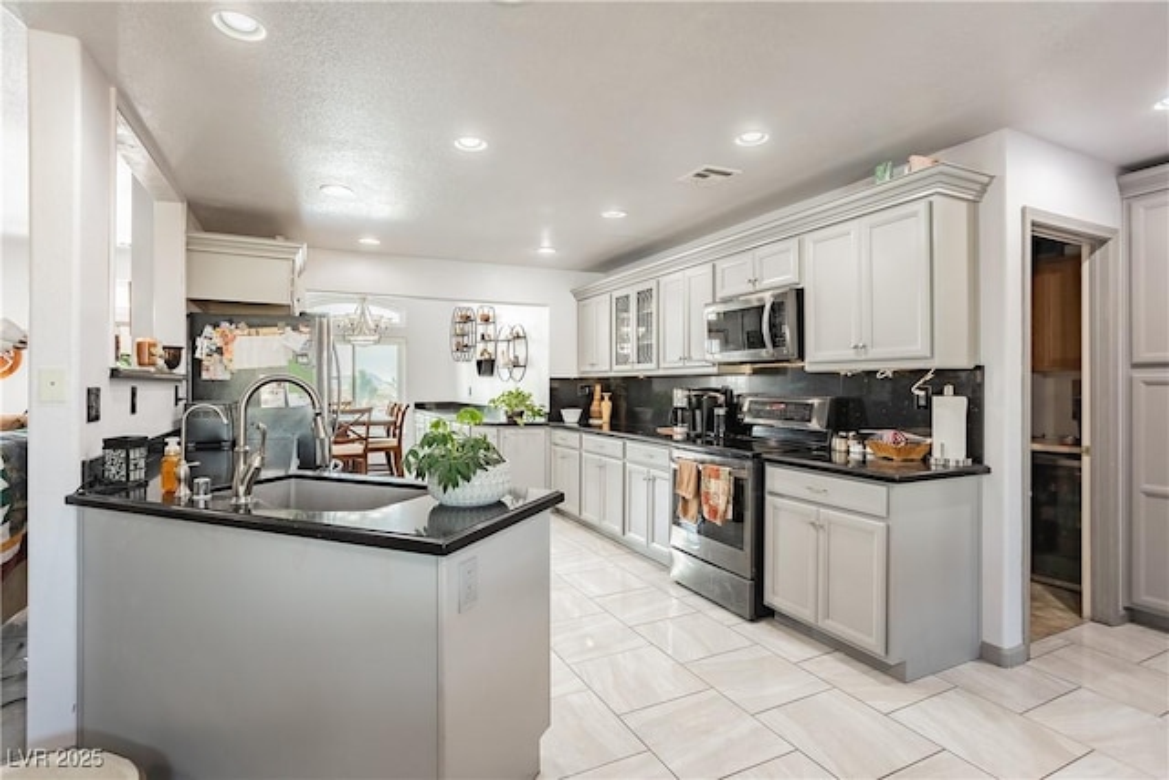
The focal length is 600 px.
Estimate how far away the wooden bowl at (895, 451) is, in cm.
295.1
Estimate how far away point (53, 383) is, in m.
2.00
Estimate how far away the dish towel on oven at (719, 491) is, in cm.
342.4
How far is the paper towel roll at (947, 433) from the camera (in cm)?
285.7
